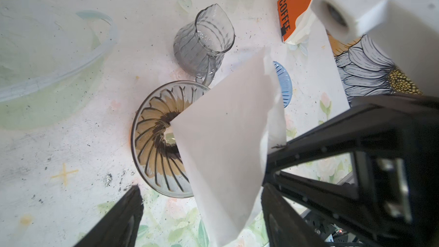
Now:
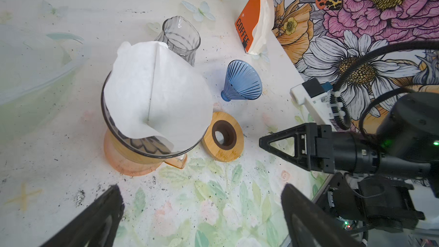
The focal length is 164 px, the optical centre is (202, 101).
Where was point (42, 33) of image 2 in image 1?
[72, 11]
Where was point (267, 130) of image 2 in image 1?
[284, 134]
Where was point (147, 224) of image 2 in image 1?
[161, 208]
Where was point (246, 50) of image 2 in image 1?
[283, 39]
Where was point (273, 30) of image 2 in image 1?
[322, 10]
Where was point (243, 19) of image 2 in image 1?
out of view
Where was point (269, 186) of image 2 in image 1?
hidden
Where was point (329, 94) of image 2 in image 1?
moved
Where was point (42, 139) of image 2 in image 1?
[76, 125]
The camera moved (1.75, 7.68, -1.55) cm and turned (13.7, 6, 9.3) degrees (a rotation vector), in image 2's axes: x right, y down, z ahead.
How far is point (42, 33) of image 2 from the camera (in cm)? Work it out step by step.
Same point in image 1: (72, 11)
Lens distortion: small, but non-square pixels can throw off triangulation
Estimated depth ≈ 29.6 cm
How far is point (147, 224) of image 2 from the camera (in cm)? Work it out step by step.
Same point in image 1: (161, 208)
Lens distortion: small, but non-square pixels can throw off triangulation
Estimated depth ≈ 24.8 cm
